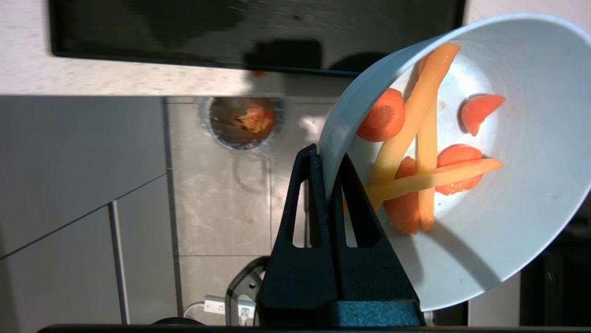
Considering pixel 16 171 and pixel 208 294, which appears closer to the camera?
pixel 16 171

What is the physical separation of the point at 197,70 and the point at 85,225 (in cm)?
52.5

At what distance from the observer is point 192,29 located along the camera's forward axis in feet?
0.885

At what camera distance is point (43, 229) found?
0.513 metres

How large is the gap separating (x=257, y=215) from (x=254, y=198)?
71mm

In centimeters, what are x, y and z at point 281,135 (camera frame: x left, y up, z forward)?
(4.2, 10.4, 86.1)

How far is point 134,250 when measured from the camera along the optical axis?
2.687 ft

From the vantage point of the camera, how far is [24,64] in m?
0.277

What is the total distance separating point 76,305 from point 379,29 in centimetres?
72.8

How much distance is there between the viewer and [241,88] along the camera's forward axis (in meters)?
0.292

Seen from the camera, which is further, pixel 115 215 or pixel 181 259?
pixel 181 259

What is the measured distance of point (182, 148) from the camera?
44.18 inches

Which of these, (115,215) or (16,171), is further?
(115,215)

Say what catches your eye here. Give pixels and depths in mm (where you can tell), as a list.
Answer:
- pale-blue dish (466,153)
- trash bin (242,122): 942 mm

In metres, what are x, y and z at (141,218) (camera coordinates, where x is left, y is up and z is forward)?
(0.447, -0.137, 0.862)

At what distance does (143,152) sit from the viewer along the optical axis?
871 mm

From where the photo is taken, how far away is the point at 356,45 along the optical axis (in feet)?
0.911

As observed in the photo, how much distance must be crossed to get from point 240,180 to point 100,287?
58.2 centimetres
